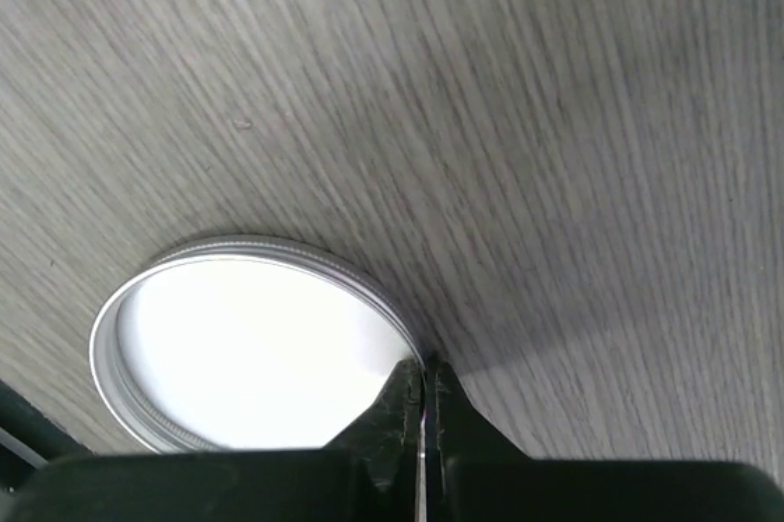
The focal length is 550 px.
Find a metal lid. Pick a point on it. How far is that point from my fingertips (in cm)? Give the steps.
Where the fingertips would meet: at (426, 374), depth ≈ 14.9 cm
Metal lid: at (249, 342), depth ≈ 14.2 cm
Ahead = object depth − fingertip depth = 14.2 − 14.9 = -0.7 cm
Right of the fingertips ≈ -4.6 cm
Down from the fingertips ≈ -0.9 cm
Straight-line distance = √(ahead² + right² + down²) = √((-0.7)² + (-4.6)² + (-0.9)²) = 4.7 cm
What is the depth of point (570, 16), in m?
0.098
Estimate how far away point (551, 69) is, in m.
0.104
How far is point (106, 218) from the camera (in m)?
0.123
